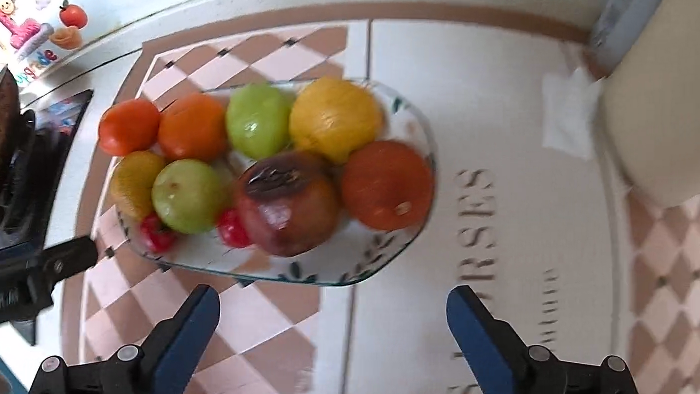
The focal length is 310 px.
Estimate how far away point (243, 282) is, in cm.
22.7
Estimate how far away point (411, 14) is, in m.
0.28
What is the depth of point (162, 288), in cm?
23.7
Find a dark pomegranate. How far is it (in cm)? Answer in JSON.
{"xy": [286, 207], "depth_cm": 16.5}
